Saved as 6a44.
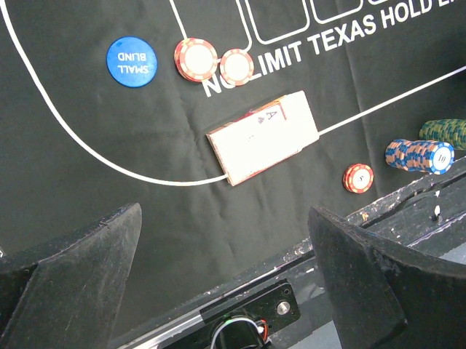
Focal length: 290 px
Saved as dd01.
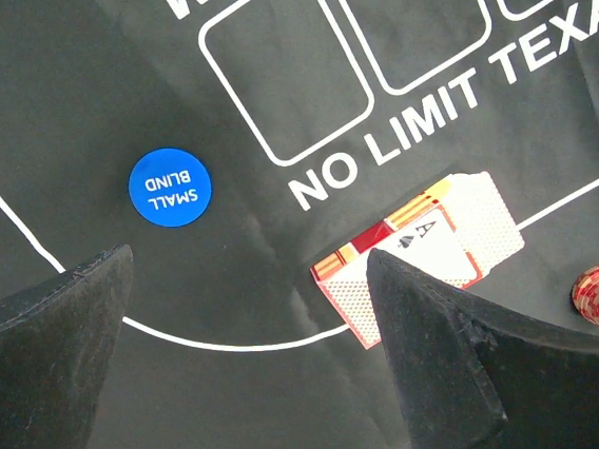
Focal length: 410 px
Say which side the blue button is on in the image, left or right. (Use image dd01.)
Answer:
Left
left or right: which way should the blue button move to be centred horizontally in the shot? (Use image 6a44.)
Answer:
Right
